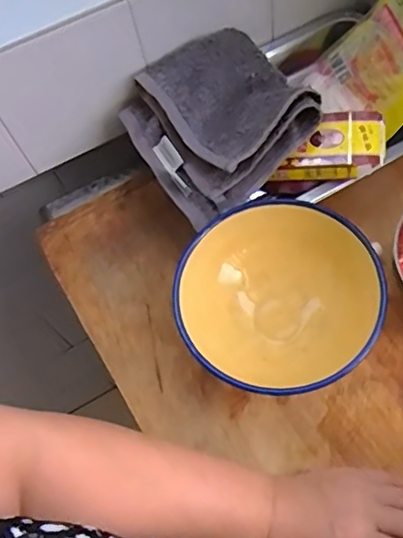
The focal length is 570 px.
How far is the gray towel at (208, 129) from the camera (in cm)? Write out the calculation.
Edges: (176, 206), (317, 93)
Physical size ~ 17.4 cm
Apparent size = sqrt((317 - 176)**2 + (206 - 93)**2) = 181 px
Distance = focal length * physical size / apparent size = 570 * 17.4 / 181 = 54.8 cm
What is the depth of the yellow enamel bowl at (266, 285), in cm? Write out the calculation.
Edges: (172, 297), (388, 297)
Physical size ~ 19.7 cm
Apparent size = 388 - 172 = 216 px
Distance = focal length * physical size / apparent size = 570 * 19.7 / 216 = 52.0 cm
